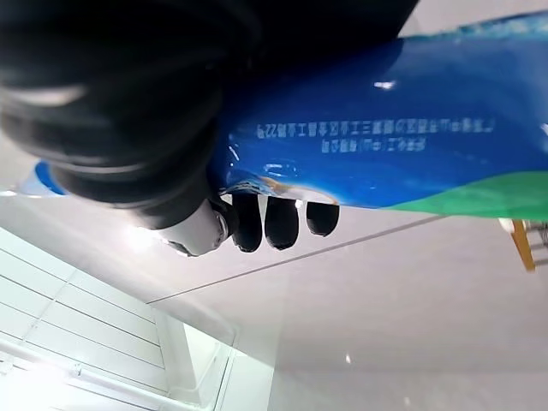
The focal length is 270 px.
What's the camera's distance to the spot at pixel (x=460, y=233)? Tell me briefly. Depth: 25.8in.
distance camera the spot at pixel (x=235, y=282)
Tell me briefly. 40.7in, roughly.
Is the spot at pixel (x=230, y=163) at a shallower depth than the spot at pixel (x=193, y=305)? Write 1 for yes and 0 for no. 1
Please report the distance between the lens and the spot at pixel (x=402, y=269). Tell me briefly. Roughly 31.4in.
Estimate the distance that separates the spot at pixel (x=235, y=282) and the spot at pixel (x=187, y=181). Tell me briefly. It comes to 39.3in.
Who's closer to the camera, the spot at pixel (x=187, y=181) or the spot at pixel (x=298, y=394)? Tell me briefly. the spot at pixel (x=187, y=181)
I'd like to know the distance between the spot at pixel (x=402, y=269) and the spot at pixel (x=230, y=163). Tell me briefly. ~33.4in
